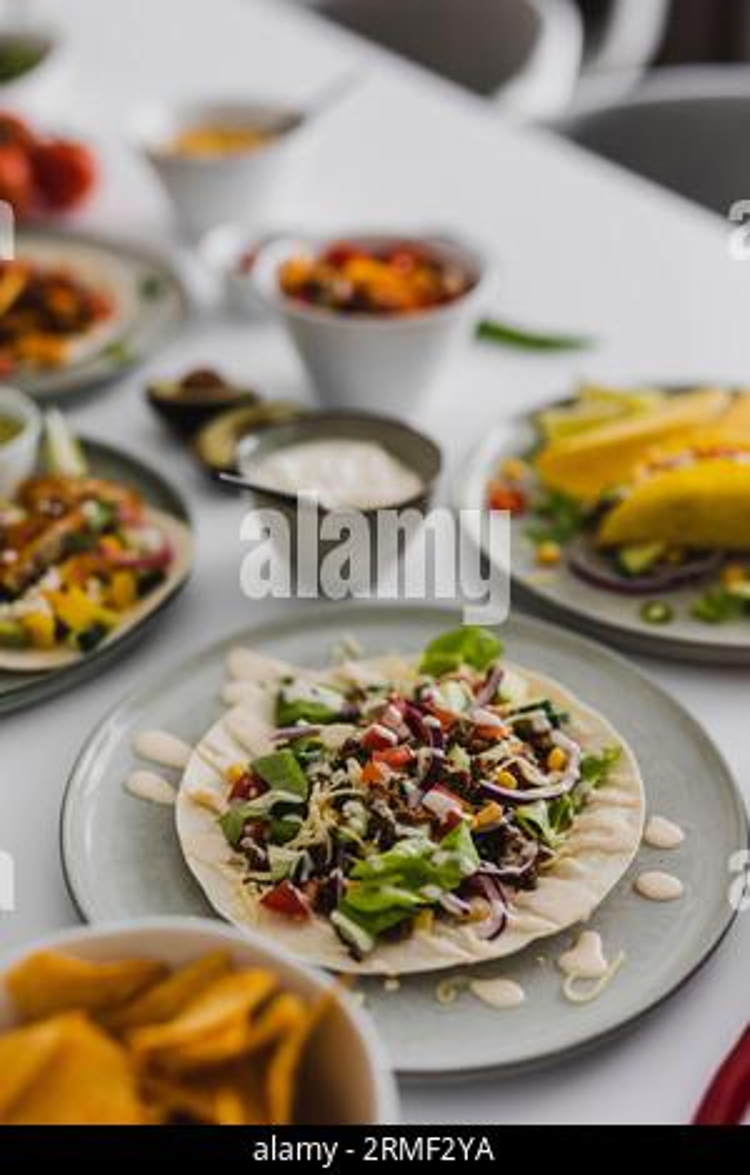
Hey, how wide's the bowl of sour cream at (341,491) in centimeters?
About 9.8 cm
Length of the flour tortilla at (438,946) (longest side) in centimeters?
About 19.8 cm
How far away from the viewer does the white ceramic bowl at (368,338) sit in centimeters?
About 133.8 cm
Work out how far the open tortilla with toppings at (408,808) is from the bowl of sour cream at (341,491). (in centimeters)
About 24.6 cm
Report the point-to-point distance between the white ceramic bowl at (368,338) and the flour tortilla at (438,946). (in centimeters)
About 43.7 cm
